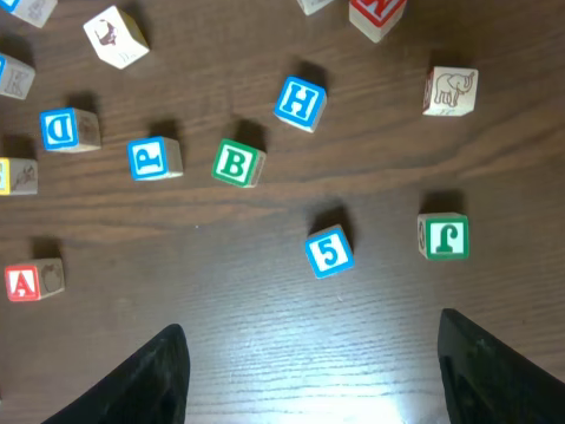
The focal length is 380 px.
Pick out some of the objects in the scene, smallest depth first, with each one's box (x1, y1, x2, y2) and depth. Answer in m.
- wooden alphabet block: [423, 66, 479, 117], 0.268 m
- wooden alphabet block: [418, 213, 469, 261], 0.275 m
- wooden alphabet block: [275, 76, 327, 132], 0.280 m
- wooden alphabet block: [306, 224, 354, 279], 0.285 m
- wooden alphabet block: [212, 139, 267, 188], 0.288 m
- wooden alphabet block: [84, 6, 150, 70], 0.291 m
- wooden alphabet block: [127, 137, 183, 181], 0.295 m
- wooden alphabet block: [40, 107, 101, 152], 0.300 m
- wooden alphabet block: [5, 259, 65, 302], 0.313 m

